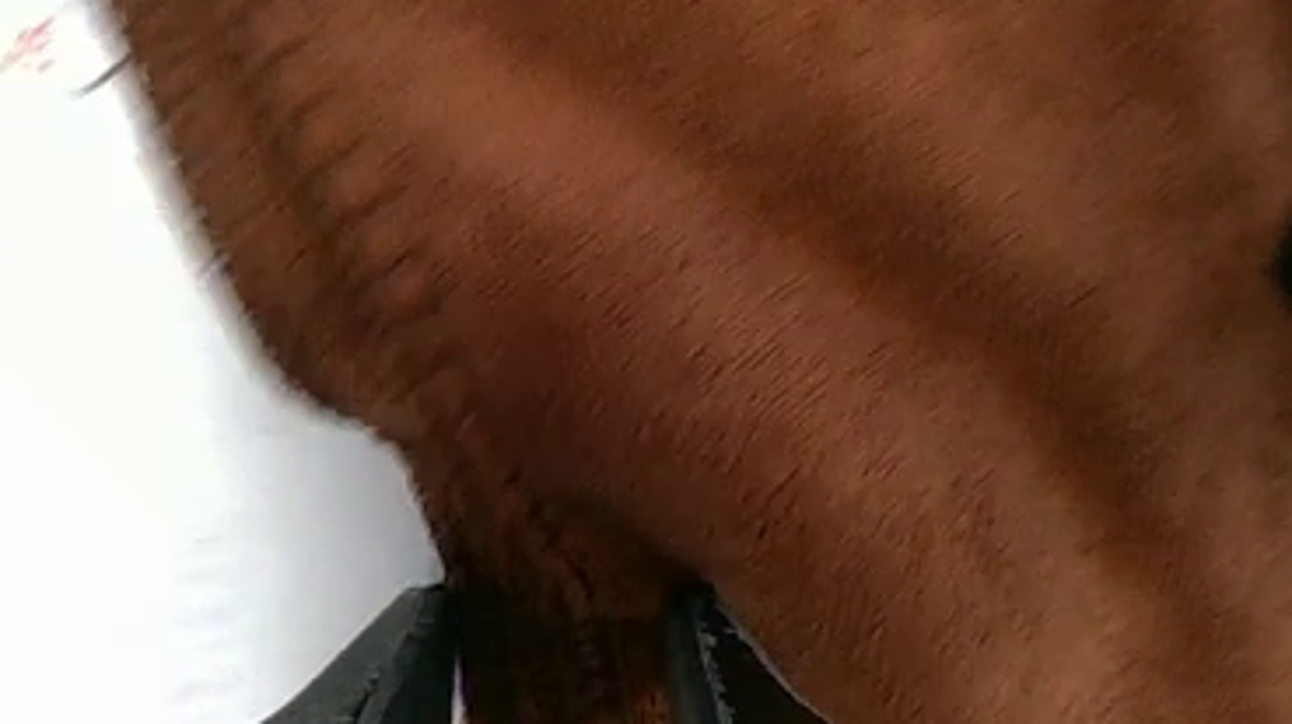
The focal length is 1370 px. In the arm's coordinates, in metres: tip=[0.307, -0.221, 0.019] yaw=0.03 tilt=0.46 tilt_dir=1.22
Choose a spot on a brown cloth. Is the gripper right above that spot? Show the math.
Brown cloth: at (761, 12)
Spot straight below the gripper: (563, 607)
Gap right in the image ≈ 0.017 m
Gap up in the image ≈ 0.065 m
Image right, in the arm's axes = (cos(yaw), sin(yaw)) = (cos(0.03), sin(0.03)) = (1.000, 0.030)
Image up, in the arm's axes = (-sin(yaw), cos(yaw)) = (-0.030, 1.000)
Move = gap right × image right + gap up × image up = 0.017 × (1.000, 0.030) + 0.065 × (-0.030, 1.000) = (0.015, 0.066) m
Target = tip + move = (0.307, -0.221) + (0.015, 0.066) = (0.322, -0.155) m
Distance to move = √(0.015² + 0.066²) = 0.068 m
Lined up (within 0.02 m)? 0.068 ≥ 0.02, so no
